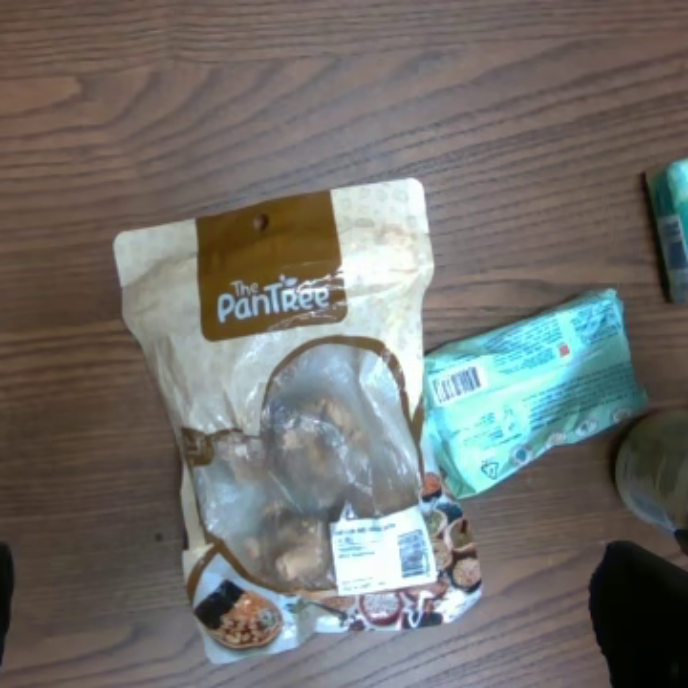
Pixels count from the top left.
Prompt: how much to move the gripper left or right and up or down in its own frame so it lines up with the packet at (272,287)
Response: 1.2 centimeters left / 3.1 centimeters down

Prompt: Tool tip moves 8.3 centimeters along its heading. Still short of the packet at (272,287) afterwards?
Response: yep

